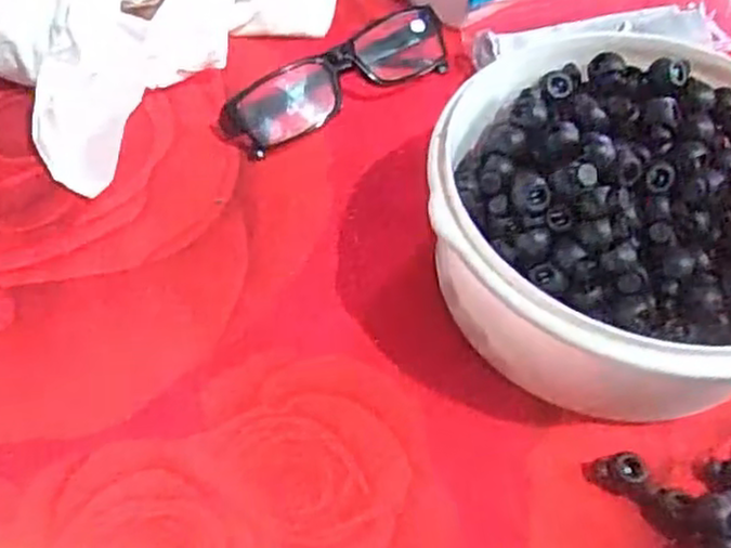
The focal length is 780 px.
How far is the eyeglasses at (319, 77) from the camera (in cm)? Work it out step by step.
Opposite edges: (221, 136), (443, 30)
Actual size ≈ 13.3 cm
Apparent size = √((443 − 221)² + (136 − 30)²) = 246 px
Distance from the camera = focal length × actual size / apparent size = 780 × 13.3 / 246 = 42.2 cm
